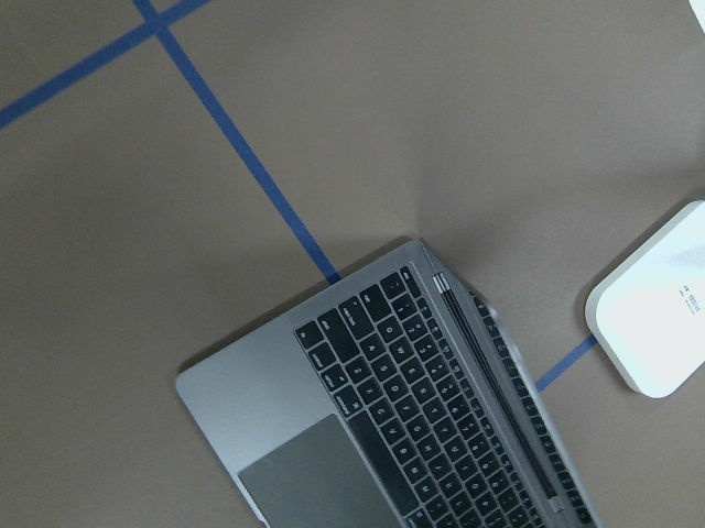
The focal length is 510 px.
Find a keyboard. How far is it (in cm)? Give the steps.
Position in the image: (382, 358)
Opposite edges: (367, 457), (476, 395)
Apparent size = sqrt((476 - 367)^2 + (457 - 395)^2) = 125 px
Physical size ≈ 10.3 cm
Depth = focal length * physical size / apparent size = 510 * 10.3 / 125 = 42.0 cm
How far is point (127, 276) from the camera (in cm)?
36.4
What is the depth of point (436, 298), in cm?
41.2
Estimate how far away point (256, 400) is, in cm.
38.5
